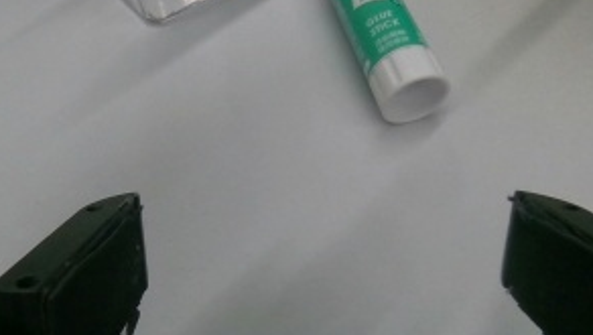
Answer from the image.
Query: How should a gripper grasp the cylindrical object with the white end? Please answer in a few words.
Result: Gently, around its sides.
Query: distance from camera to the point at [376, 187]?
Result: About 0.155 m
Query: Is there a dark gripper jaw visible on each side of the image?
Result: Yes, a dark jaw is visible on both the left and right sides.
Query: Along the viewing direction, how far away is the green-and-white glue stick seen at [382, 31]?
Result: About 0.163 m
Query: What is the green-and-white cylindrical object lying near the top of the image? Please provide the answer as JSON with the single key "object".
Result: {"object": "glue stick"}
Query: Let me check the distance from the point at [273, 29] to the green-and-white glue stick seen at [382, 31].
Result: About 0.056 m
